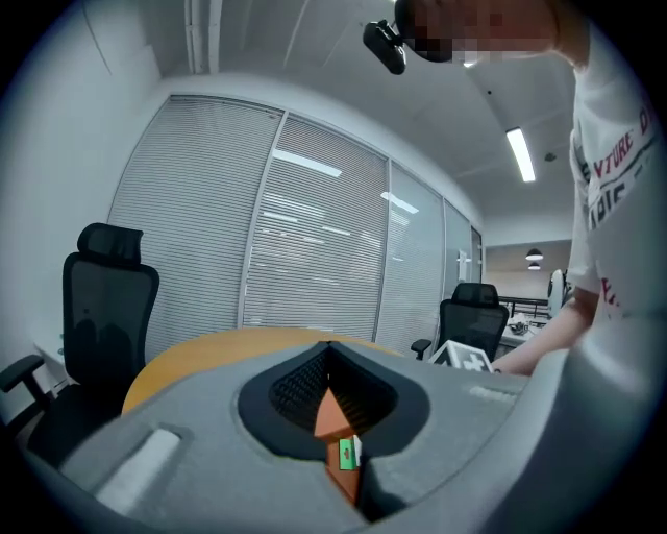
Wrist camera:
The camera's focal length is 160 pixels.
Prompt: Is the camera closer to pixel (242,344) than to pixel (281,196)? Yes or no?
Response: yes

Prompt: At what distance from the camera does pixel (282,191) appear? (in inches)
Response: The camera is 39.7 inches from pixel (282,191).

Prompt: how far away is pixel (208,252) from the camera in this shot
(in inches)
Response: It's about 32.1 inches away.

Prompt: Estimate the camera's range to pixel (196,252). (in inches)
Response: The camera is 30.7 inches from pixel (196,252).

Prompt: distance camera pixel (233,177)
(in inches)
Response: Estimated at 34.2 inches.

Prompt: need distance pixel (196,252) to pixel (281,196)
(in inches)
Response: ~26.1 inches

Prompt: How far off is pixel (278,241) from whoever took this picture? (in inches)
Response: The camera is 39.3 inches from pixel (278,241).

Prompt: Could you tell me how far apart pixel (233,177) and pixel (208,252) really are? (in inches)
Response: I'd say 20.5 inches.

